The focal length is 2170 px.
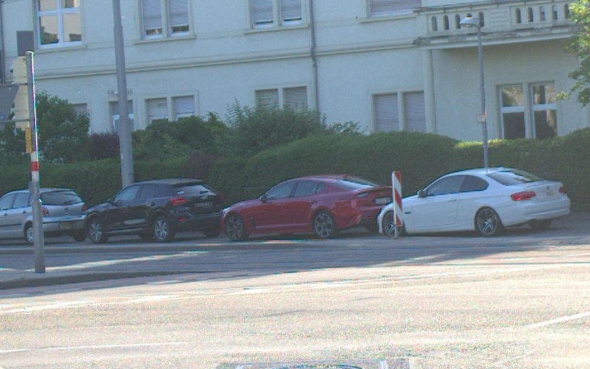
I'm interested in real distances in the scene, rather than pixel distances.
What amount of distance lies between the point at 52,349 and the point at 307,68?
56.1 m

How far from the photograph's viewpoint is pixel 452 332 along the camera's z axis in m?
16.7

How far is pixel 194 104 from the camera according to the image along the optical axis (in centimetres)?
7475

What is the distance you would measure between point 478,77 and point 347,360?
5483 cm

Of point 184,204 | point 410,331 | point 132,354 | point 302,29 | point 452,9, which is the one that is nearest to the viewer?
point 132,354

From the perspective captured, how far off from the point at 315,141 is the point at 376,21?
56.6 feet

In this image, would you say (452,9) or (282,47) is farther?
(282,47)

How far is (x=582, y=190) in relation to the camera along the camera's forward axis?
4487 cm

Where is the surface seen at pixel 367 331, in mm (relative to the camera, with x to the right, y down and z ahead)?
(576, 1151, 17120)

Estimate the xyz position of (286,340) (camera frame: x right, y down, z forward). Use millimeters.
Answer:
(-69, 1182, 16593)

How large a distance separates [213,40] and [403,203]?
27991 mm

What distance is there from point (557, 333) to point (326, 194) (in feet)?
109

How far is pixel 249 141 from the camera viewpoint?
198 ft

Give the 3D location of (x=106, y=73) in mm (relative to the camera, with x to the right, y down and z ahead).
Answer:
(-6630, -3863, 76339)

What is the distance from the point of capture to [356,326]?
17.6 m

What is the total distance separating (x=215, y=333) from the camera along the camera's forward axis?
57.1 ft

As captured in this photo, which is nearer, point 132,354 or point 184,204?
point 132,354

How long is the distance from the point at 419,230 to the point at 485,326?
77.9 feet

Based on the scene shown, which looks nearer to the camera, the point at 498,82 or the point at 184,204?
the point at 184,204

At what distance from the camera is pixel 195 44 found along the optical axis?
74.5 meters

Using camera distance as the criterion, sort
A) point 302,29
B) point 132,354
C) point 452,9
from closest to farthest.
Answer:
point 132,354, point 452,9, point 302,29

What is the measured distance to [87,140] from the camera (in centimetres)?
6312

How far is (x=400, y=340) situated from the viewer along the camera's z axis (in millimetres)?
16229
